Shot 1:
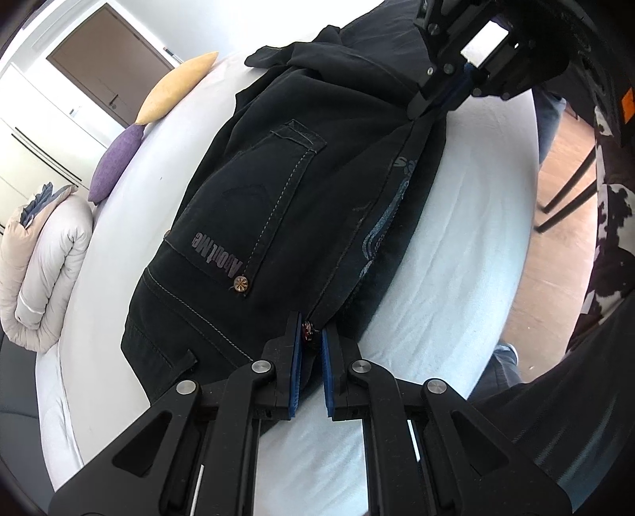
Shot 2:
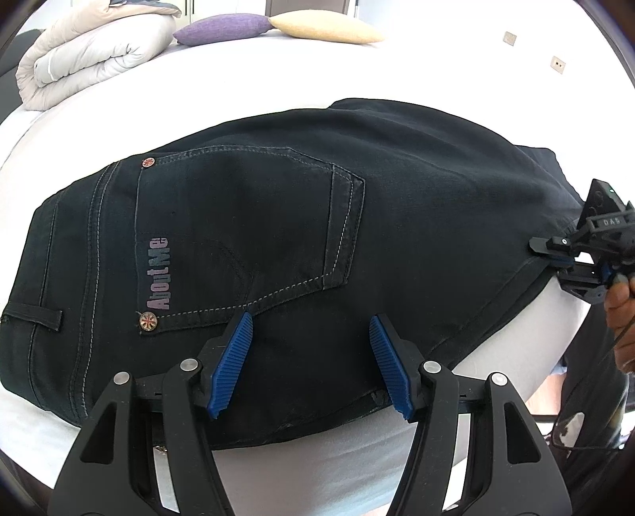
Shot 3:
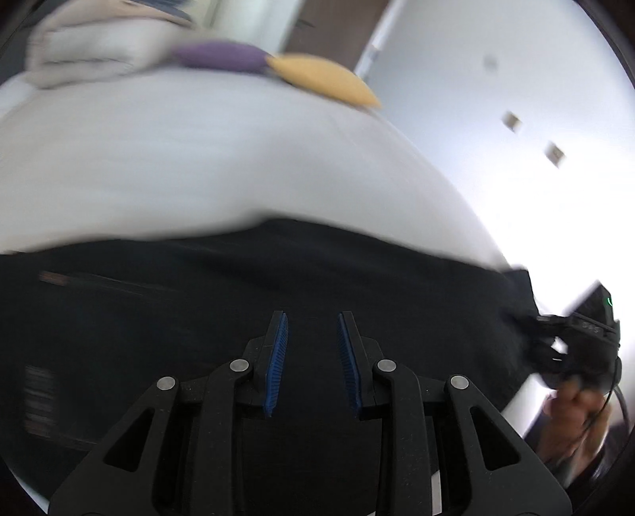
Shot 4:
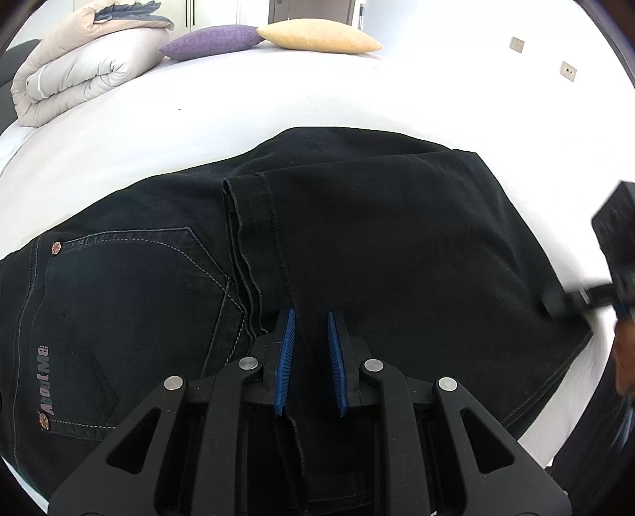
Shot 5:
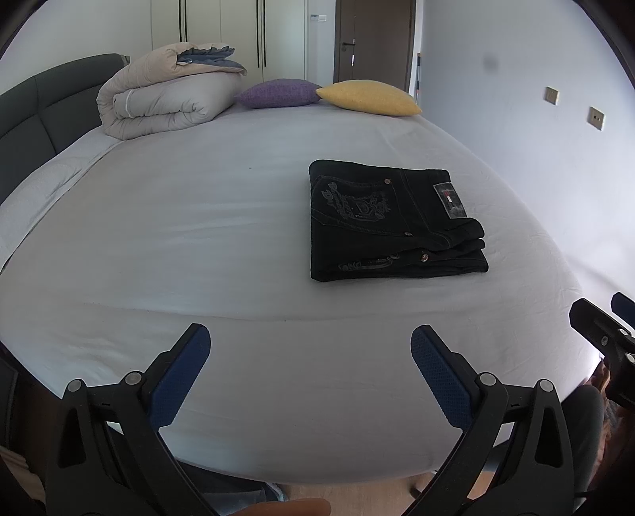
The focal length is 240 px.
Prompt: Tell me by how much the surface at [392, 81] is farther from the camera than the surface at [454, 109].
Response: Around 0.589 m

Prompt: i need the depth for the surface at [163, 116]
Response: Around 0.678 m

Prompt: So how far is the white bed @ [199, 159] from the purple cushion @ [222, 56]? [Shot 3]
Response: Around 0.661 m

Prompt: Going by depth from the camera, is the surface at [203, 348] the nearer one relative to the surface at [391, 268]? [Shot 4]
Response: Yes

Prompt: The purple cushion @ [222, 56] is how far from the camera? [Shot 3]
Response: Around 0.597 m

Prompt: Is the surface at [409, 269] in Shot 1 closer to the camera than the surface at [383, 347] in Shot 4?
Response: No

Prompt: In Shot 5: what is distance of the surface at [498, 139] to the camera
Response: Around 1.233 m

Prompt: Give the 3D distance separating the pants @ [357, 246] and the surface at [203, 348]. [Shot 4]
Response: Around 0.105 m

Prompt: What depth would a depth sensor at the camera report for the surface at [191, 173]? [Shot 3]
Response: Around 0.261 m

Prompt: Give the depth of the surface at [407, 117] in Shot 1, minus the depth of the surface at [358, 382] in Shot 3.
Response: 0.106 m

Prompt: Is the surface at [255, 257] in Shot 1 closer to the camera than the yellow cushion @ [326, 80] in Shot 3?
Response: Yes

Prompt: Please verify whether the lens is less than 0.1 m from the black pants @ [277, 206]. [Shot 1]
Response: No

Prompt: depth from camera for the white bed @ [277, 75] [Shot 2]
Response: Around 0.359 m

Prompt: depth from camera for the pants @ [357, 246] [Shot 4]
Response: Around 0.144 m

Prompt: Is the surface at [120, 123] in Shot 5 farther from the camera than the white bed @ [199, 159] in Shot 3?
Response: Yes

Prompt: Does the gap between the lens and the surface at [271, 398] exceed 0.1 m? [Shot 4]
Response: No

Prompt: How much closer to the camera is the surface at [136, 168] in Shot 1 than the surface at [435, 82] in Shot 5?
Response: 1.276 m

